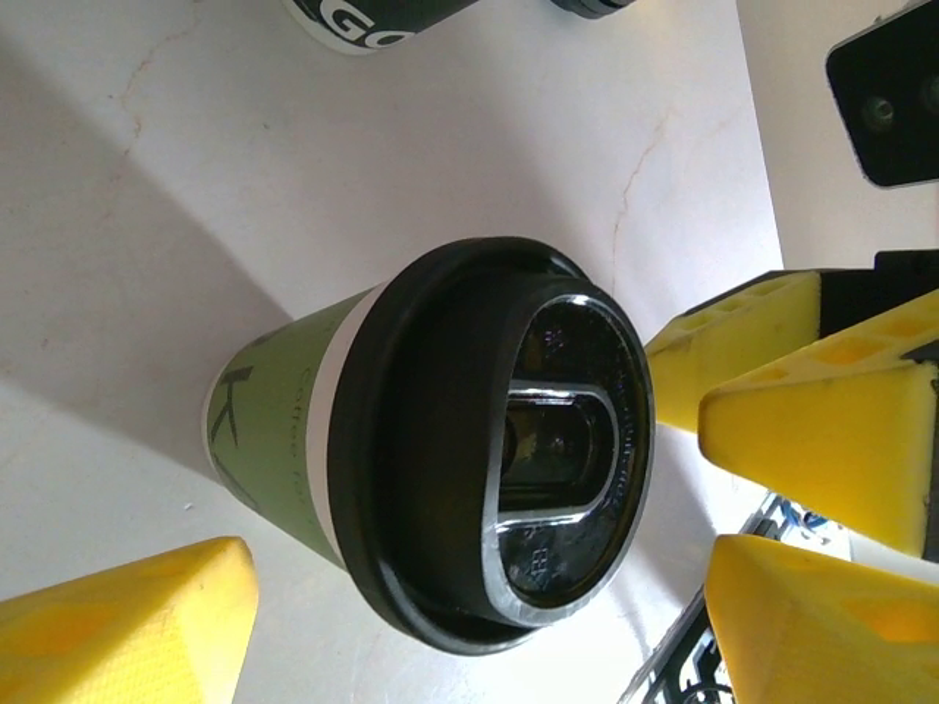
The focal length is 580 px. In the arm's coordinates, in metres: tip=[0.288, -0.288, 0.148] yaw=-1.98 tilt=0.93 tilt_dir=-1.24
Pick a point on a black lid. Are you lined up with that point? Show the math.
Black lid: pixel (490, 426)
Spot straight below the gripper: (471, 563)
Offset right in the picture ≈ -0.001 m
Offset up in the picture ≈ 0.022 m
Picture right, in the arm's axes = (cos(yaw), sin(yaw)) = (cos(-1.98), sin(-1.98)) = (-0.398, -0.917)
Picture up, in the arm's axes = (-sin(yaw), cos(yaw)) = (0.917, -0.398)
Move = offset right × picture right + offset up × picture up = -0.001 × (-0.398, -0.917) + 0.022 × (0.917, -0.398) = (0.021, -0.008) m
New position = tip + move = (0.288, -0.288) + (0.021, -0.008) = (0.309, -0.296) m
Length of the move = √(0.021² + (-0.008)²) = 0.022 m
Lined up (within 0.02 m)? 0.022 ≥ 0.02, so no
